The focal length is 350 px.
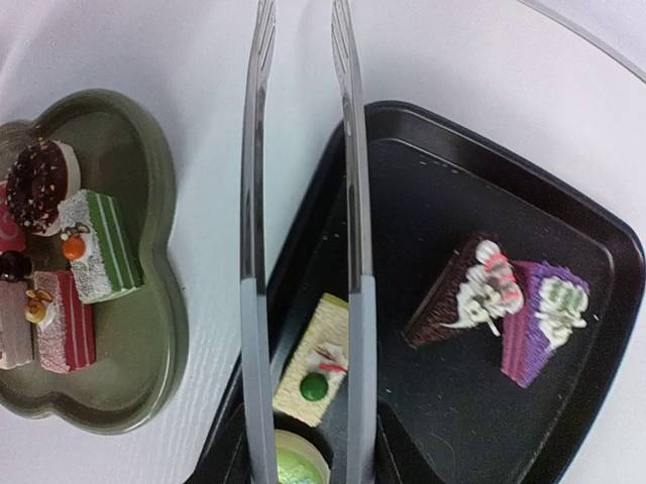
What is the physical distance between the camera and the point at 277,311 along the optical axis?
188 millimetres

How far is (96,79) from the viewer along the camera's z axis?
0.709 ft

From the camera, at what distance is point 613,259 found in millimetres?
188

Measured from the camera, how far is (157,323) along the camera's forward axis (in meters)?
0.201

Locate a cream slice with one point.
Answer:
(312, 368)

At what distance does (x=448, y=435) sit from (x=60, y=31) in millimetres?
464

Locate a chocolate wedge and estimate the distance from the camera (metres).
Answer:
[463,294], 0.162 metres

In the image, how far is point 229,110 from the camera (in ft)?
0.687

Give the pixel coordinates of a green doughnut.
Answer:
[300,466]

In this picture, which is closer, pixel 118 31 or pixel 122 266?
pixel 122 266

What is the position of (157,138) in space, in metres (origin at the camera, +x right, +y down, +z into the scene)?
(-0.101, -0.066, 0.200)

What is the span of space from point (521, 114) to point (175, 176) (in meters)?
0.237

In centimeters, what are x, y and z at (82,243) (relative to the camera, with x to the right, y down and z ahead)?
(-13.2, 0.1, 16.6)

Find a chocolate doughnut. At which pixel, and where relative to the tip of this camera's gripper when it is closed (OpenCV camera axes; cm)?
[38, 182], offset (-18.6, -9.3, 8.6)

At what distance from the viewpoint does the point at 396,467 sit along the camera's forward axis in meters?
0.062

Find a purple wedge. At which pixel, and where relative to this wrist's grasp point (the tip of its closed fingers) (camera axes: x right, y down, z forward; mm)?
[540,326], offset (124, -6, 66)

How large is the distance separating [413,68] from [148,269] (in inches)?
8.34

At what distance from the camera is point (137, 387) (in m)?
0.199

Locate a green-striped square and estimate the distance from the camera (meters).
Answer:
(102, 247), 0.175 meters

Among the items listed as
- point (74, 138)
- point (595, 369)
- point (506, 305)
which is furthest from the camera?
point (74, 138)

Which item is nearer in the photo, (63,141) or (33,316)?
(33,316)

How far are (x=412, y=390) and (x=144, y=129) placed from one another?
0.235 m

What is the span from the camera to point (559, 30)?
0.659ft
